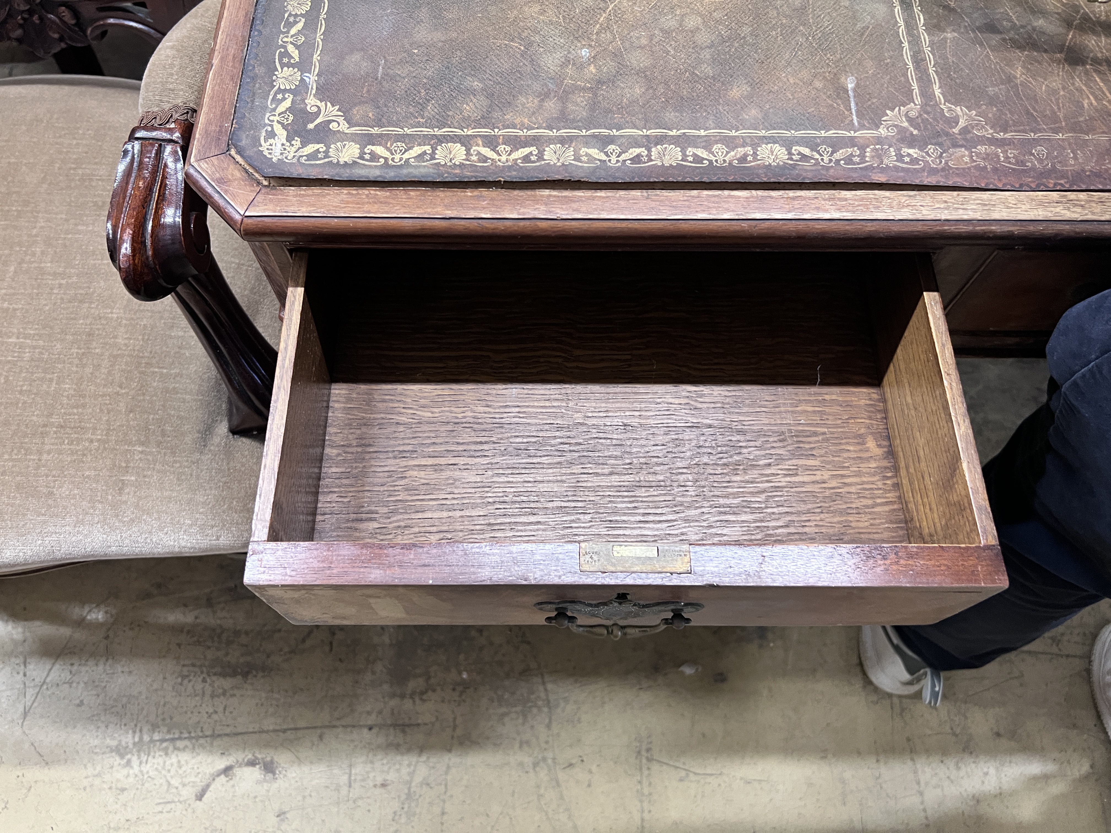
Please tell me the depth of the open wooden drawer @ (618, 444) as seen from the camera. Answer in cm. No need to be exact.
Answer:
62 cm.
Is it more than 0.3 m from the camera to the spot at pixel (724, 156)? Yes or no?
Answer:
Yes.
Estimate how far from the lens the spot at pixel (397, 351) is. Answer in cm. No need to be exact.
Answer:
64 cm.
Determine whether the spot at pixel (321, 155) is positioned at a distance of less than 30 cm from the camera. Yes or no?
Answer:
No.
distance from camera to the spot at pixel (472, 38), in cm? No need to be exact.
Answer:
58 cm.
